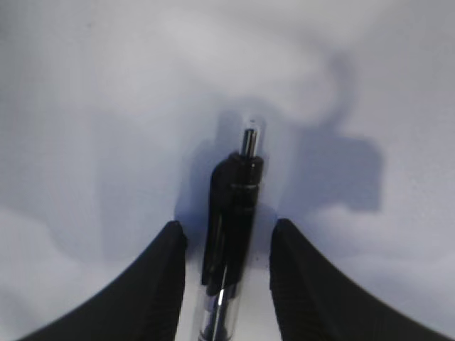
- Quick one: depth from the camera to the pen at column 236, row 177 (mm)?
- 107mm
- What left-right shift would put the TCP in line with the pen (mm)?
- 3mm right
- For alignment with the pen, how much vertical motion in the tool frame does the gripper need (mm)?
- 24mm up
